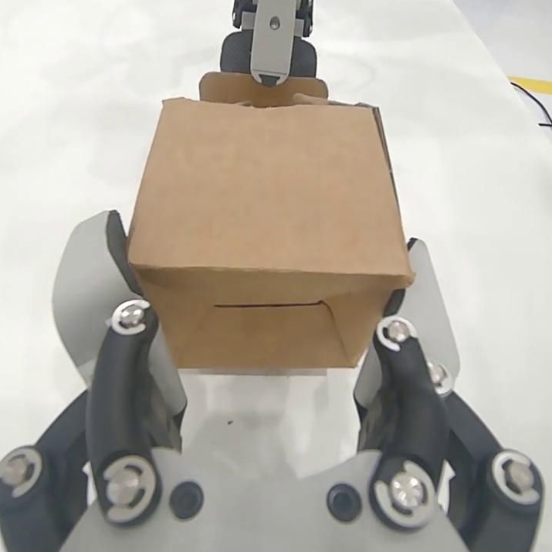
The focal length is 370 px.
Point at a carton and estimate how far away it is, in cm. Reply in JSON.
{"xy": [266, 198], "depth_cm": 11.9}
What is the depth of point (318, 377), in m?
0.176
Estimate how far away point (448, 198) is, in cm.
25.8
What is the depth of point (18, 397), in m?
0.156
